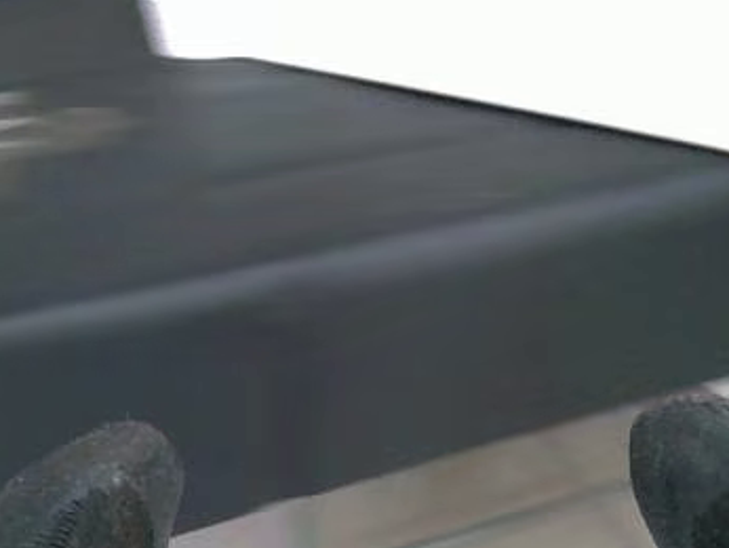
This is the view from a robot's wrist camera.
(1) From this vantage point, how far off is pixel (60,161) in cm? Roughly is fine. Format: JSON
Solution: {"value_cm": 37}
(2) What's the camera's distance to pixel (266,372) in cm? Roughly is fine. Format: JSON
Solution: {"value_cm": 29}
(3) Pixel (340,184) or pixel (199,262), which one's closer? Format: JSON
Solution: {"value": "pixel (199,262)"}
(4) How far away from the viewer does pixel (102,270) sit in cm? Roughly is fine. Format: JSON
Solution: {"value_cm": 29}
(5) Which is further into the scene, pixel (690,184) or pixel (293,51)? Format: JSON
Solution: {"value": "pixel (293,51)"}
(6) Pixel (340,184) to pixel (266,372), how far in cm? Roughly is fine. Format: JSON
Solution: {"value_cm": 9}
